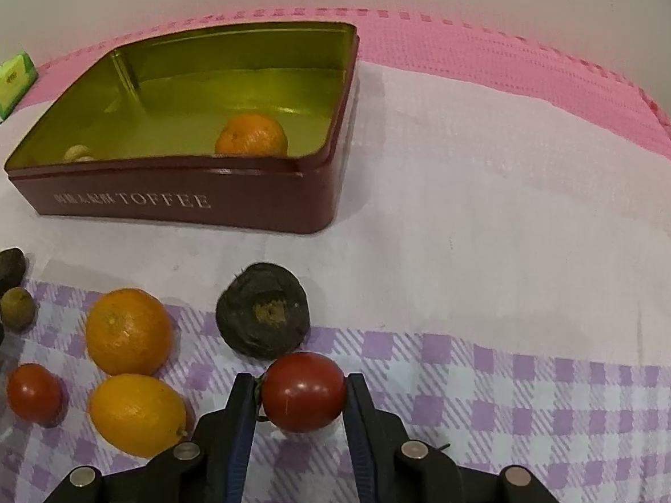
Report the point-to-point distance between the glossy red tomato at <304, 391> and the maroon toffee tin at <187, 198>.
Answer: The maroon toffee tin at <187, 198> lies at a distance from the glossy red tomato at <304, 391> of about 117 mm.
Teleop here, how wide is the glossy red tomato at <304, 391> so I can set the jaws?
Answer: Side to side, the width of the glossy red tomato at <304, 391> is about 27 mm.
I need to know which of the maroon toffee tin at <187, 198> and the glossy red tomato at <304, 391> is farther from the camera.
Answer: Comparing the maroon toffee tin at <187, 198> with the glossy red tomato at <304, 391>, the object at greater depth is the maroon toffee tin.
